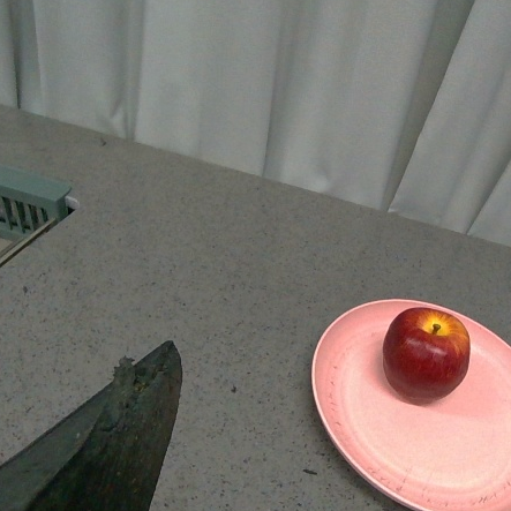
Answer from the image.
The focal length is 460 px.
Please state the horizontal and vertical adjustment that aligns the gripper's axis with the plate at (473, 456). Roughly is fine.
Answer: 12 cm right, then 26 cm down
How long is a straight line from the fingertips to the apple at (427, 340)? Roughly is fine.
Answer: 29 cm
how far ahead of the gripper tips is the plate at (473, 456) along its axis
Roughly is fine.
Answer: 18 cm
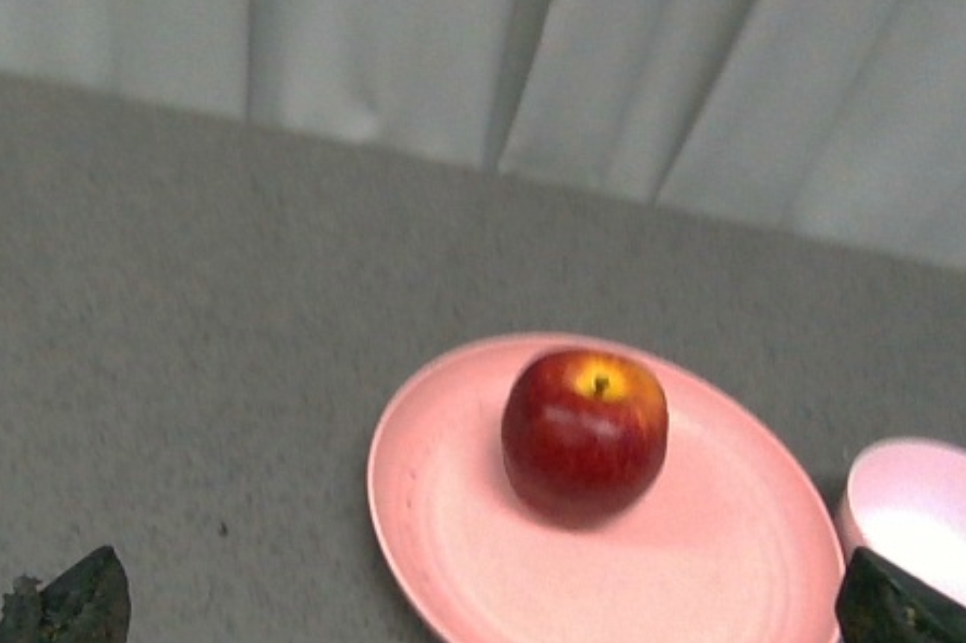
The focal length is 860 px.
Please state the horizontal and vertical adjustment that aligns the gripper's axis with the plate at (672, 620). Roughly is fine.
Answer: 11 cm right, then 20 cm down
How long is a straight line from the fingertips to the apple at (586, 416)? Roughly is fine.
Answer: 28 cm
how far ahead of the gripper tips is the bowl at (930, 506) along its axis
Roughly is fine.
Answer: 28 cm
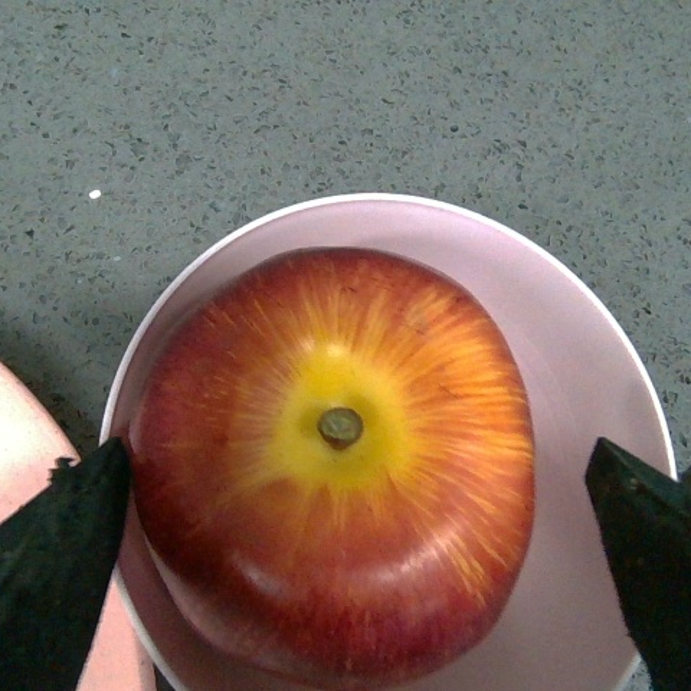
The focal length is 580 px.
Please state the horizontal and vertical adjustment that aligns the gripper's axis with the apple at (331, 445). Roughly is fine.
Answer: 1 cm left, then 1 cm up
